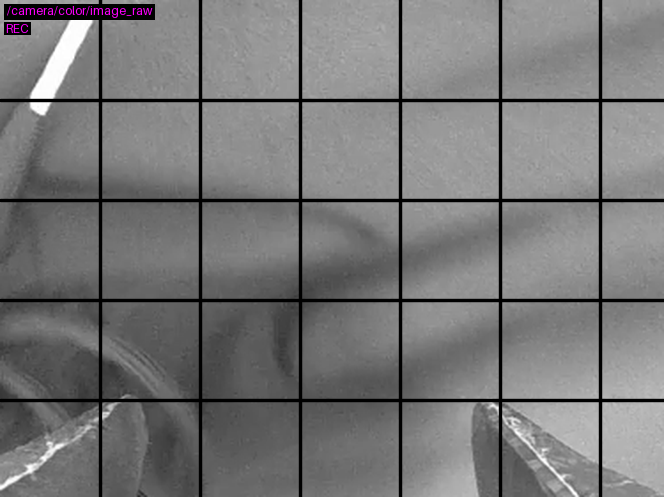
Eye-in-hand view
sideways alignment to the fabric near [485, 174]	1.9 inches to the right.
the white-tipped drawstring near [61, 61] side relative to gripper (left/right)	Left.
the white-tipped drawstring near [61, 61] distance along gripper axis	2.9 inches.
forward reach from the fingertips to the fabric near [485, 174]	3.0 inches.
